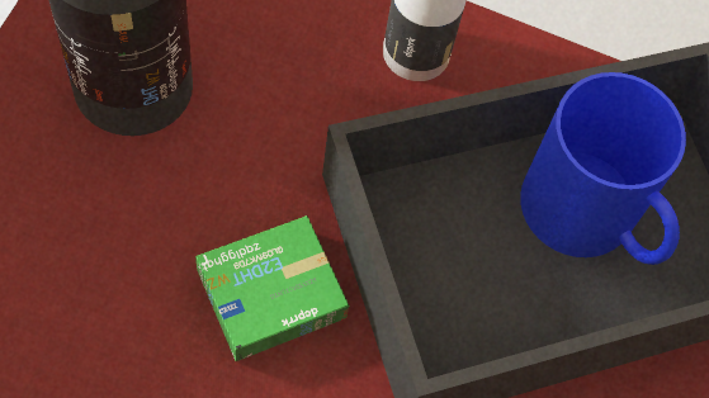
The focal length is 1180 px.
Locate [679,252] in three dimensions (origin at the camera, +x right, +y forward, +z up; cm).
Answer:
(24.4, 87.1, -4.0)

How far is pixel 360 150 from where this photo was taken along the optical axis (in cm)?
83.9

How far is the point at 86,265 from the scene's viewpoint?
833mm

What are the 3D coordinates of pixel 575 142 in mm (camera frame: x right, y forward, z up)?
(167, 882, 43)

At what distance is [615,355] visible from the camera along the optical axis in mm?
798

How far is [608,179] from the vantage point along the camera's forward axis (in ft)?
2.917

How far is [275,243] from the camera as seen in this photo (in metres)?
0.823

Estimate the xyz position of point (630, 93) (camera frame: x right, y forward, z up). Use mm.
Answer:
(192, 812, 74)

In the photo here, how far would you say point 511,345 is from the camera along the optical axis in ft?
2.717

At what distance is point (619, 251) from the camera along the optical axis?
2.846 ft

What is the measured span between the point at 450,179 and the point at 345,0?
0.582 ft

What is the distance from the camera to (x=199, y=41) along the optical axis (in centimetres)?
92.1

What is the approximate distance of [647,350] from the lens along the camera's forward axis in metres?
0.815
